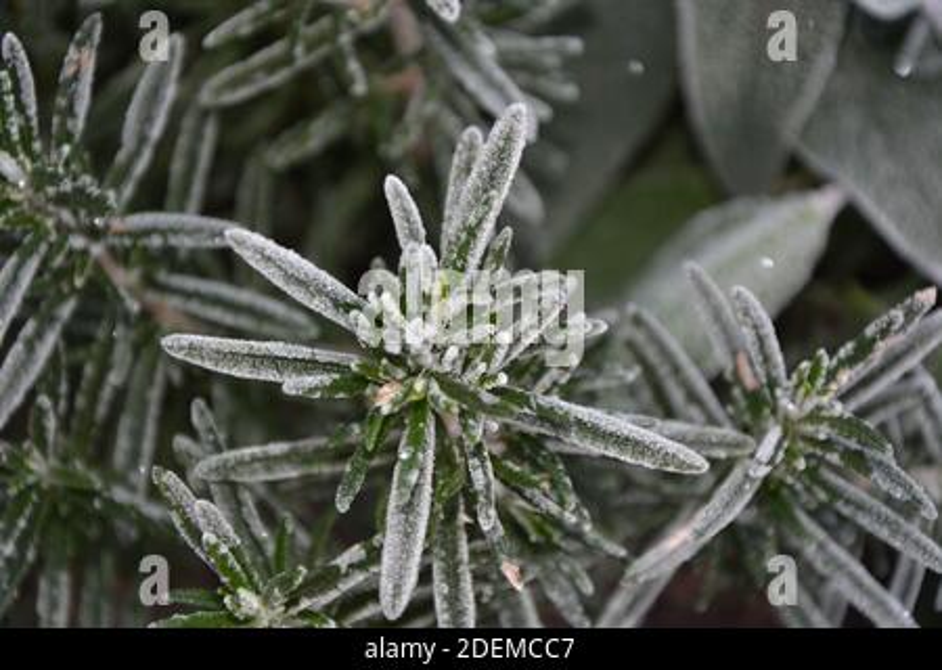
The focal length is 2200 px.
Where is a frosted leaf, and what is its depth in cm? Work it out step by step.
Pixel: (405, 534)
Edge pixels: (390, 618), (428, 444)
Size in the image = √((428 - 390)² + (618 - 444)²) = 178 px
Physical size ≈ 2.0 cm
Depth = focal length × physical size / size in the image = 2200 × 2.0 / 178 = 24.7 cm
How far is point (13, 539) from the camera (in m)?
0.28
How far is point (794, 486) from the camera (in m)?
0.28
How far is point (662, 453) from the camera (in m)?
0.25
